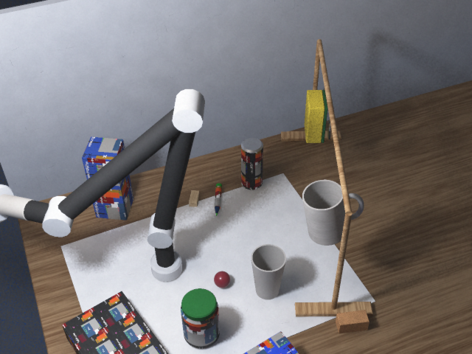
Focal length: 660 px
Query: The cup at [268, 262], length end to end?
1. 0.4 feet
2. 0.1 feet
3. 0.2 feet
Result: 1
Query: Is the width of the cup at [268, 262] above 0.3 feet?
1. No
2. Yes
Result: 1
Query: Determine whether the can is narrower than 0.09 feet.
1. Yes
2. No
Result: 2
